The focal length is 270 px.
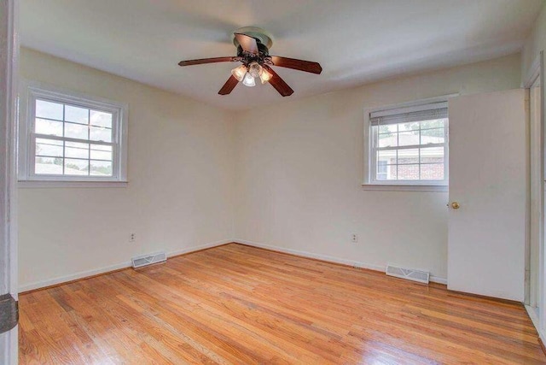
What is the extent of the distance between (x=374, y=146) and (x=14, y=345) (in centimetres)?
370

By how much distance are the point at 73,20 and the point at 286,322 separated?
305 cm

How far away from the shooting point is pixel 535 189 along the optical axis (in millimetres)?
2430

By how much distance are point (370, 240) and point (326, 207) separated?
0.76 meters

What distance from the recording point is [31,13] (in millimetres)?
2152

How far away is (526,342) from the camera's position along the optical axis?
78.1 inches

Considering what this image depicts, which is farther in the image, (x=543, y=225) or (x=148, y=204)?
(x=148, y=204)

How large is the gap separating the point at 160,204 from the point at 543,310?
4.14 meters

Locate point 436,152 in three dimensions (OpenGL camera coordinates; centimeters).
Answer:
(192, 35, -320)

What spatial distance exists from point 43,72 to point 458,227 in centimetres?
462

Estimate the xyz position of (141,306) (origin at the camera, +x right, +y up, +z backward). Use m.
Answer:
(-1.21, -1.14, -2.51)

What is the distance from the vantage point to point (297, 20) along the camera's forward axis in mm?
2209

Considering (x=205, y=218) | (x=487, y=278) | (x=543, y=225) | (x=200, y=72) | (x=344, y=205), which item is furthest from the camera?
(x=205, y=218)

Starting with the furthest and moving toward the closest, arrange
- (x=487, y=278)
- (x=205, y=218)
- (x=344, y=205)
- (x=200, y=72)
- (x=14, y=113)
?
(x=205, y=218), (x=344, y=205), (x=200, y=72), (x=487, y=278), (x=14, y=113)

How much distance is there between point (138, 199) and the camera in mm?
3684

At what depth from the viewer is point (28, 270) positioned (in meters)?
2.79

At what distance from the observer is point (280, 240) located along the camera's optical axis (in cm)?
448

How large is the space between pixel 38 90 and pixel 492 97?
4.60m

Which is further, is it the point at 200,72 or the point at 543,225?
the point at 200,72

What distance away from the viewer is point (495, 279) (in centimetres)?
265

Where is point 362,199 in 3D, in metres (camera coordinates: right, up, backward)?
(1.20, -0.23, -3.65)

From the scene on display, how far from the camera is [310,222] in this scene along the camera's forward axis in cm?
412

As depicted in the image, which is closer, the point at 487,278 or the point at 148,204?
the point at 487,278
